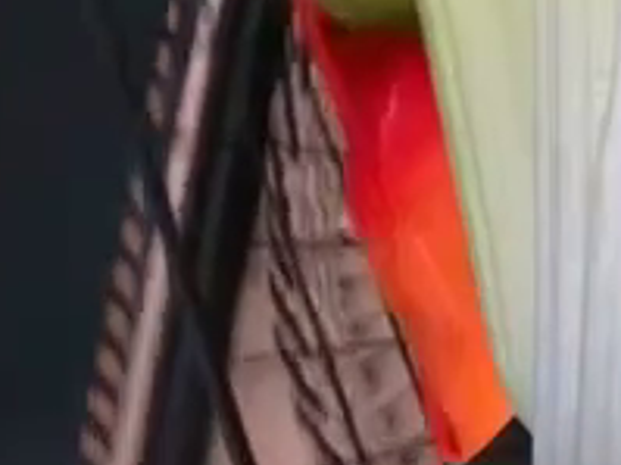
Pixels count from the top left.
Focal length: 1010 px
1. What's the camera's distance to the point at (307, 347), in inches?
That's 14.9 inches.
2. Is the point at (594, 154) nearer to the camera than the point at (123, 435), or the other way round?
That would be the point at (594, 154).
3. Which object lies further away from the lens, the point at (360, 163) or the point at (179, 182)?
The point at (179, 182) is deeper.
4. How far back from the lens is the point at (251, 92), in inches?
The camera is 15.3 inches from the point at (251, 92).
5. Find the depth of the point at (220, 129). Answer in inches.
15.6 inches, roughly.
